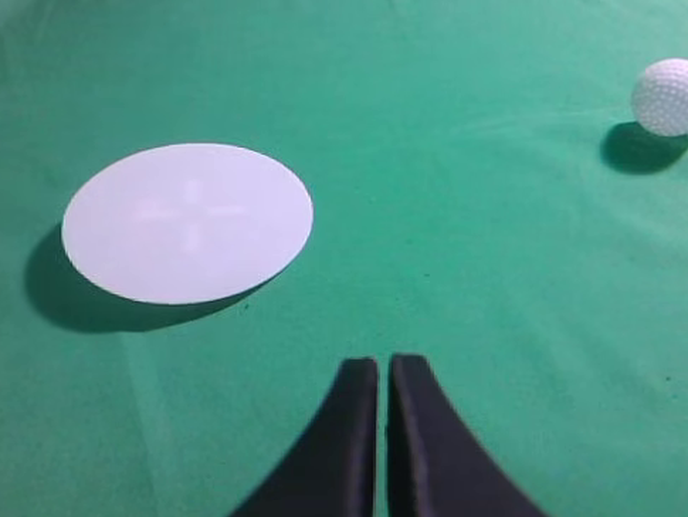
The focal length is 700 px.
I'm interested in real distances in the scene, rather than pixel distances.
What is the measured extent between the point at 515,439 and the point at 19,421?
0.614 ft

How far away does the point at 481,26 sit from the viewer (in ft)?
1.581

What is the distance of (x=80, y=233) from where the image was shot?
337mm

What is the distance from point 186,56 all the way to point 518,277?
0.997 ft

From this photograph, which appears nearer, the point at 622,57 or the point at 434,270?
the point at 434,270

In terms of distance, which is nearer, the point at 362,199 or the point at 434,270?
the point at 434,270

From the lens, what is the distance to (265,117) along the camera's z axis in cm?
42.2

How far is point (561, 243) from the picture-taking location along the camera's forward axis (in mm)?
315

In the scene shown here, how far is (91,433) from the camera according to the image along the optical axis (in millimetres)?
270

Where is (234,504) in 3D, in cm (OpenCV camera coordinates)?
(-3.7, 8.3, 24.3)

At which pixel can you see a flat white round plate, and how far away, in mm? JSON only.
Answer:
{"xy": [187, 222], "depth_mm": 343}

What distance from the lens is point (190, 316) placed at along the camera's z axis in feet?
1.011

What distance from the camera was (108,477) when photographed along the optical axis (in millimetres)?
256

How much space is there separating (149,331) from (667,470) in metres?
0.207

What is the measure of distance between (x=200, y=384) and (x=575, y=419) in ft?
0.468

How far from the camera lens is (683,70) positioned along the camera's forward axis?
0.340 meters

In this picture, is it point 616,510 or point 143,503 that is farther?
point 143,503

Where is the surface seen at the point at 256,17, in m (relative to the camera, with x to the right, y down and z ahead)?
(-0.067, -0.183, 0.527)
